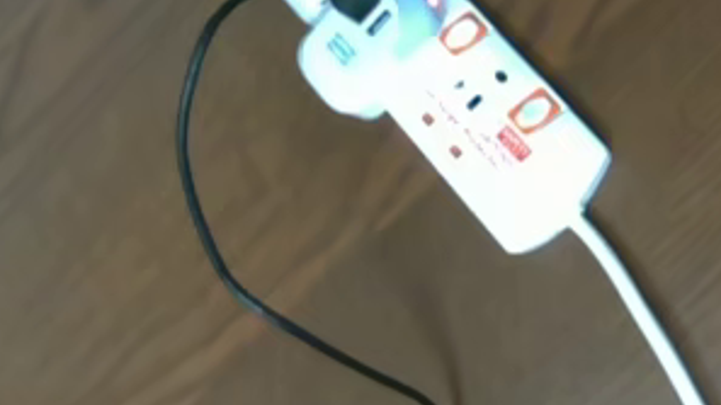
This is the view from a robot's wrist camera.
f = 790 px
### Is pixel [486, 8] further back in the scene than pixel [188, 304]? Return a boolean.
false

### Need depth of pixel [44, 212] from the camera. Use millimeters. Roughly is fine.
542 mm

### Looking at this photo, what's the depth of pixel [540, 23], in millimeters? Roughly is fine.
400 mm

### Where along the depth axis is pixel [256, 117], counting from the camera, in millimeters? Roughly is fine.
470 mm

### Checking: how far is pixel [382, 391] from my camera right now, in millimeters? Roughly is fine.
423 mm

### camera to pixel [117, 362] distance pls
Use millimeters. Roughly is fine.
506 mm

